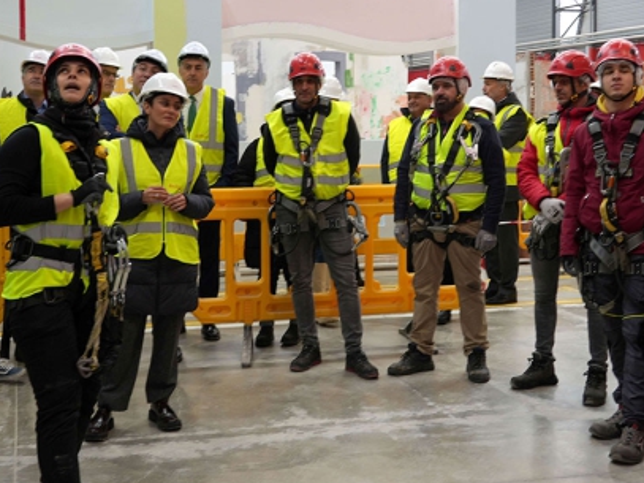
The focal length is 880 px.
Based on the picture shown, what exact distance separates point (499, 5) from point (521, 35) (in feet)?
67.2

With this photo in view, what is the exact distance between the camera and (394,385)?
6.01m

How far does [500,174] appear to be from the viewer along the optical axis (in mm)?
5859

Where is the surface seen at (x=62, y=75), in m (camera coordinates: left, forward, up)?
(1.06, 3.55, 0.68)

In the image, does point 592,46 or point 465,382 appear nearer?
point 465,382

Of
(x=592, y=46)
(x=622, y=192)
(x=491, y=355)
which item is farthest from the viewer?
(x=592, y=46)

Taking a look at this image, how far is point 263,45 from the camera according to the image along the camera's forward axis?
16.7 metres

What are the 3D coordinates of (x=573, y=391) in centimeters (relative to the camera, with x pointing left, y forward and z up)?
(-164, 590, -97)

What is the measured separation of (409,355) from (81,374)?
3.12m

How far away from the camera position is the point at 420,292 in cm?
619

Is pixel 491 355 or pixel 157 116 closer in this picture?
pixel 157 116

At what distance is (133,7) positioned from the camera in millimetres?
10875

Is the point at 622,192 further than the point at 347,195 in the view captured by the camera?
No

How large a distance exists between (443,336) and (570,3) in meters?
23.7

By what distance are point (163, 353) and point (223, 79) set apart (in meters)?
8.20

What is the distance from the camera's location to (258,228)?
23.8 ft

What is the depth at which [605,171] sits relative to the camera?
478 cm

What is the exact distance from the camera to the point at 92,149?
370 centimetres

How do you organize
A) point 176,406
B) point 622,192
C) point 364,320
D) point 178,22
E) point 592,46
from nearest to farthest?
1. point 622,192
2. point 176,406
3. point 364,320
4. point 178,22
5. point 592,46

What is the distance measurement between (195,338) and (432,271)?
228cm

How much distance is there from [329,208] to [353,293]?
25.1 inches

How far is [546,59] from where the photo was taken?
26.7 metres

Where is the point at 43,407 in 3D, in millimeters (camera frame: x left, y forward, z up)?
(1086, 3471, -642)
